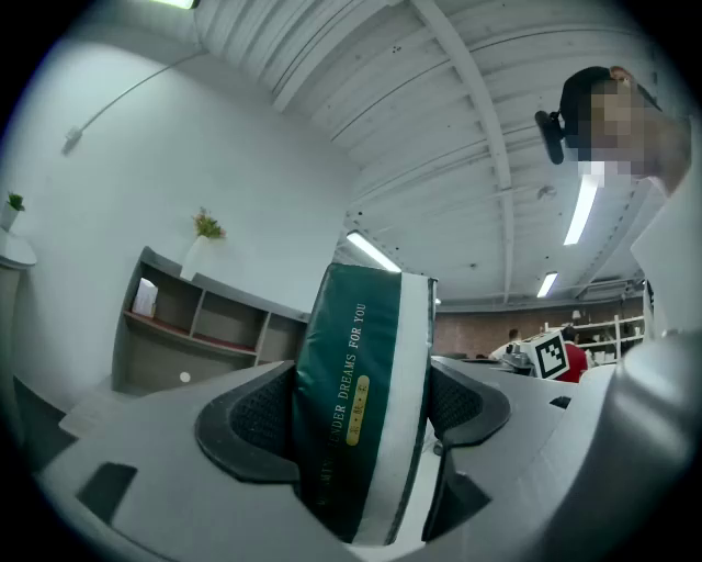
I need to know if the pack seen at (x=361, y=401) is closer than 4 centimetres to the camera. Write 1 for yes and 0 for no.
0
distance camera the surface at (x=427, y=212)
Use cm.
192
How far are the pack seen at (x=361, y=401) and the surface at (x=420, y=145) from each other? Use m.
1.81
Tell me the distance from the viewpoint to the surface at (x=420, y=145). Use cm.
119
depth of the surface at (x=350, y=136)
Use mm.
1239
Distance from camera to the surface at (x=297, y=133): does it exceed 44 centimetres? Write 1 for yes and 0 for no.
1
